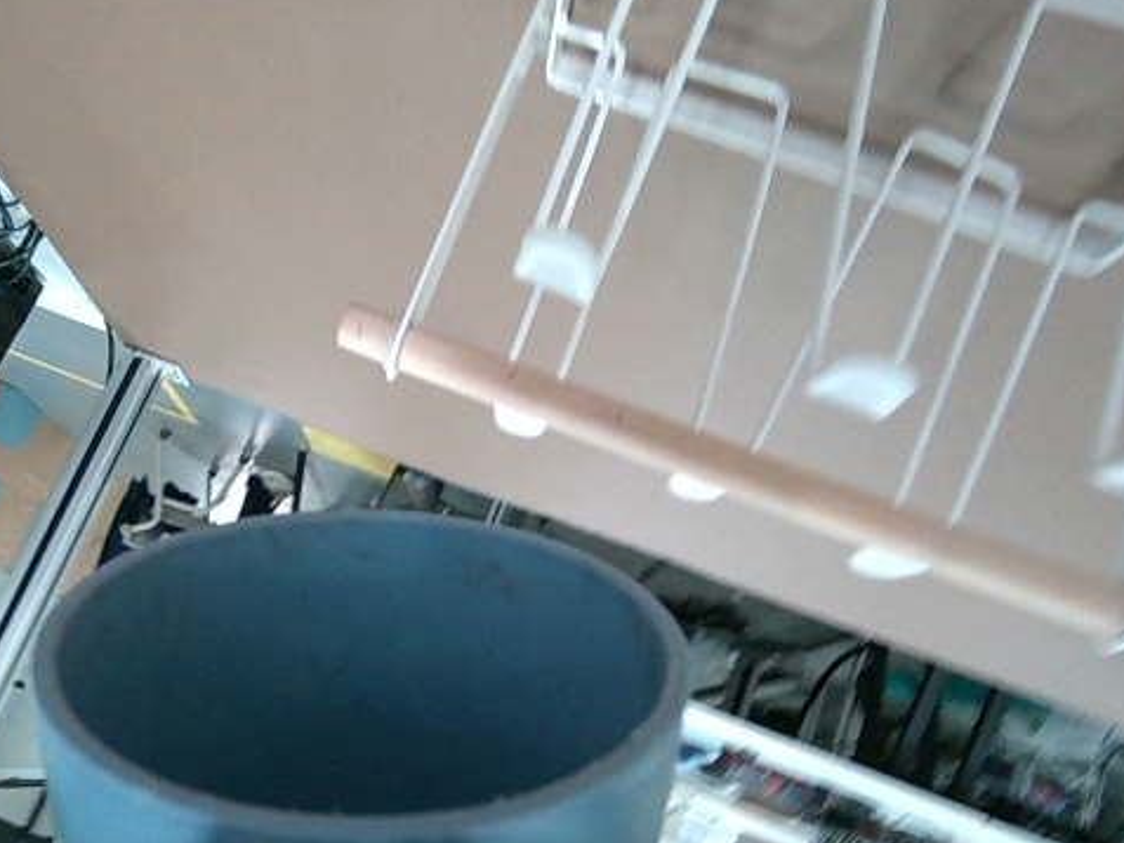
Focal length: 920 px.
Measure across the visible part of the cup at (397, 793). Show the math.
True size ≈ 6.5 cm
Opposite edges: (50, 793), (665, 793)
Size in the image = 665 − 50 = 615 px
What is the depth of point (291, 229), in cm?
60.0
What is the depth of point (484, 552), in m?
0.14
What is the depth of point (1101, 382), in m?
0.43
